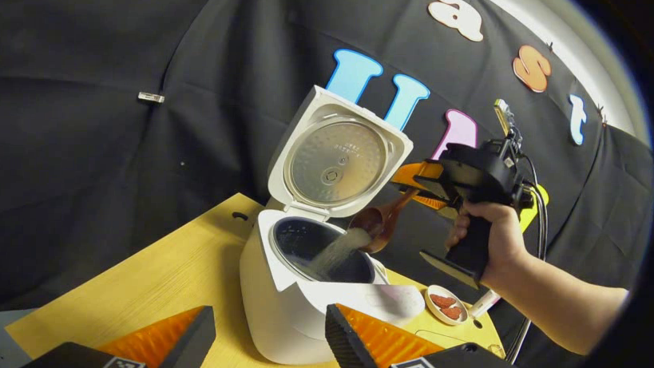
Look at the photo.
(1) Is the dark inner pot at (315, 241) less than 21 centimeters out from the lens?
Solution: No
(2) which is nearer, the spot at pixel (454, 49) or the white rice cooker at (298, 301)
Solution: The white rice cooker at (298, 301)
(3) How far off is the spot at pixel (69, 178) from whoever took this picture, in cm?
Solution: 43.5 centimeters
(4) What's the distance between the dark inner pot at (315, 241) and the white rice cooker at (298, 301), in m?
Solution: 0.274 meters
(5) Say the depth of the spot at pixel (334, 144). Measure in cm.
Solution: 44.5 centimeters
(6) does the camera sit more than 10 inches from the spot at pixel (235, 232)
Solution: Yes
